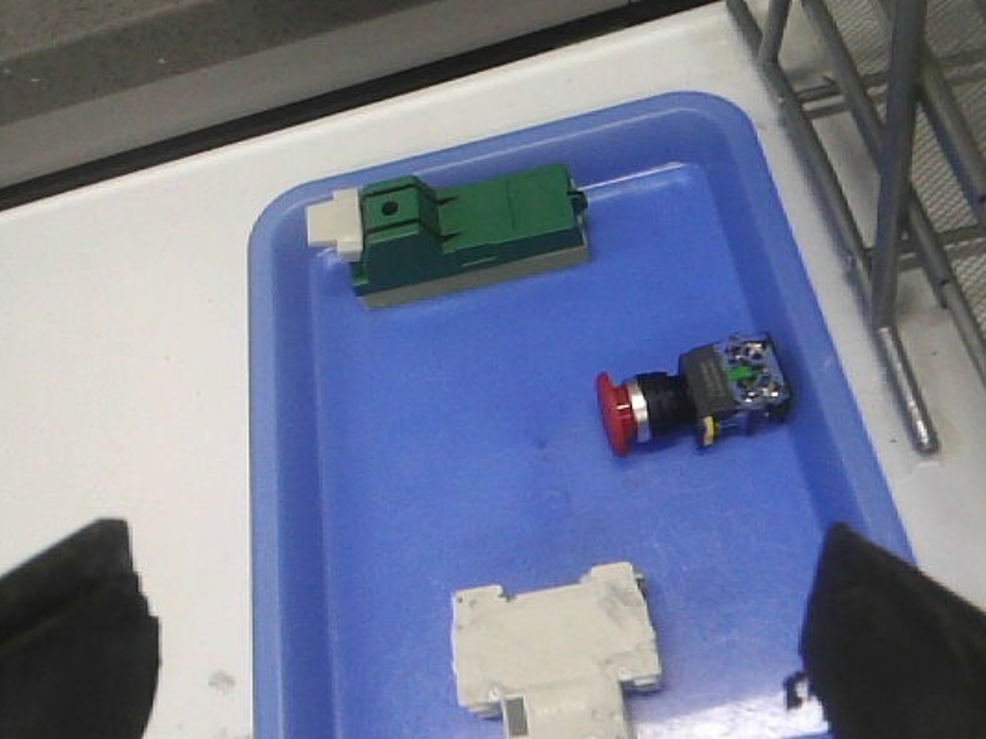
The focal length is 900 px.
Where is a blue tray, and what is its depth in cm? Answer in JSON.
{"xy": [434, 457], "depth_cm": 42.0}
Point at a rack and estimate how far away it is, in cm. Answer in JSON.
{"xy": [937, 70], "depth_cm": 29.6}
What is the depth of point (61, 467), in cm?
46.7
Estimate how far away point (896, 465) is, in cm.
37.8
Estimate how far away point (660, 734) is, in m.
0.348
